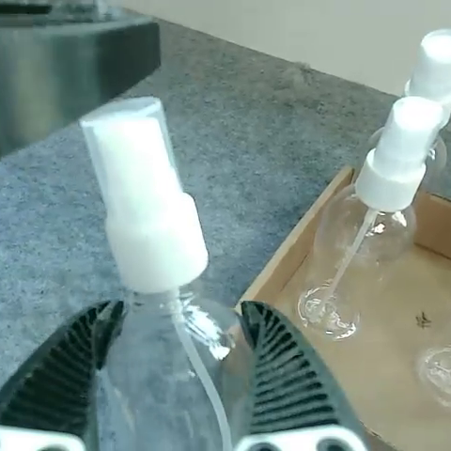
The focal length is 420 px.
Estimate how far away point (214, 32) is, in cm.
49.2
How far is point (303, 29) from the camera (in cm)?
42.6
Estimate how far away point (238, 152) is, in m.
0.353
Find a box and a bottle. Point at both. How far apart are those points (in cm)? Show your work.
Box: at (372, 364), depth ≈ 23.0 cm
Bottle: at (365, 230), depth ≈ 18.4 cm
Offset across the image ≈ 7.6 cm
Depth offset = 23.0 - 18.4 = 4.6 cm
Distance = sqrt(offset across the image^2 + depth offset^2) = sqrt(7.6^2 + 4.6^2) = 8.9 cm
